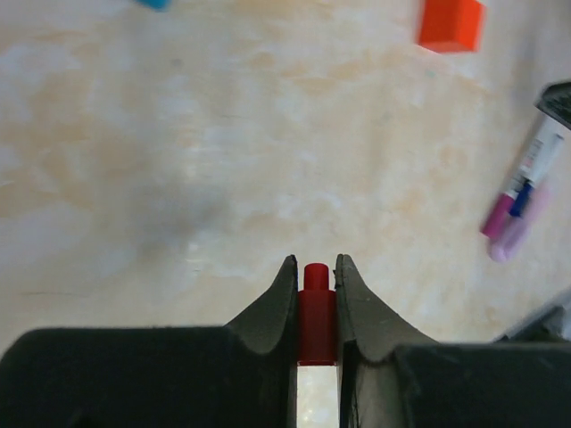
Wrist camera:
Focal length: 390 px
Depth of the spot at pixel (172, 333) from the viewer? Answer: 0.034 meters
I want to know how far the spot at pixel (296, 226) is from the camera. Answer: 0.197 meters
Give me the range from the camera to the spot at pixel (60, 211). Answer: 0.135 meters
Quick one: depth of the spot at pixel (362, 409)? Answer: 0.059 meters
The spot at pixel (309, 282) vs the spot at pixel (176, 162), which is nearer the lens? Answer: The spot at pixel (309, 282)
For this image, determine the depth of the spot at pixel (73, 166). Answer: 0.134 meters
how far between the spot at pixel (172, 333) and the spot at pixel (309, 282) Answer: 0.090 meters
